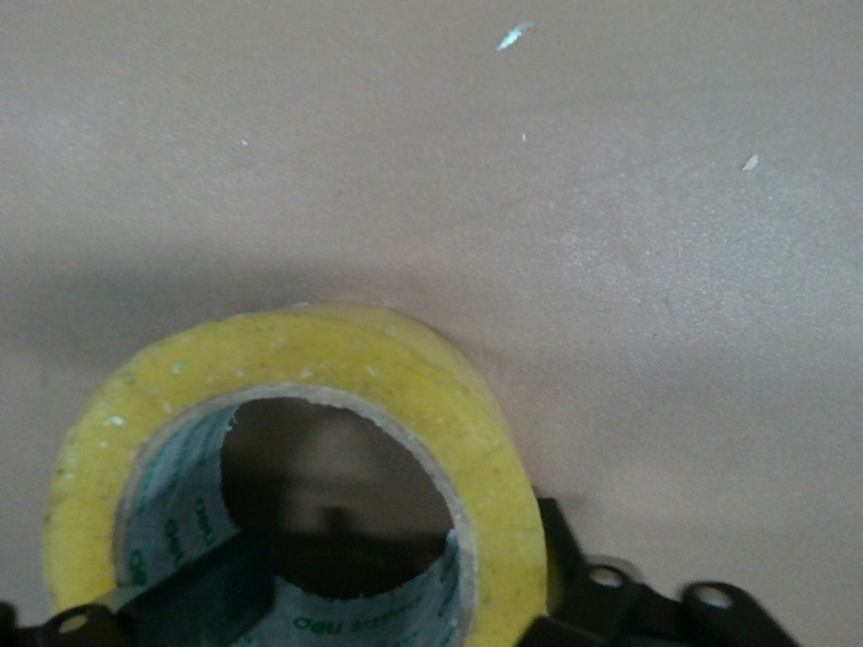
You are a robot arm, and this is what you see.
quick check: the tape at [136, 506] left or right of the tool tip The tape at [136, 506]? left.
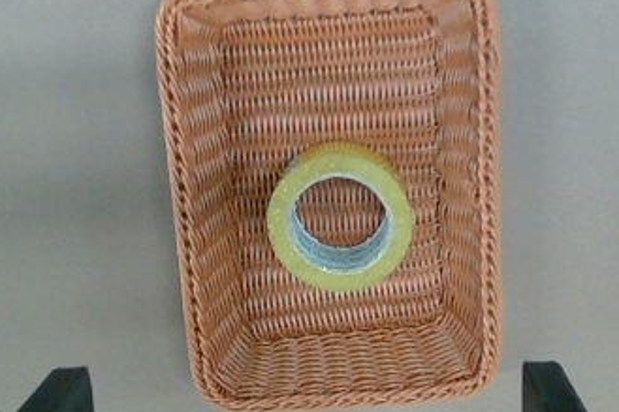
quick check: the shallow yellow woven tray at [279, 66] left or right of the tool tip The shallow yellow woven tray at [279, 66]? left.
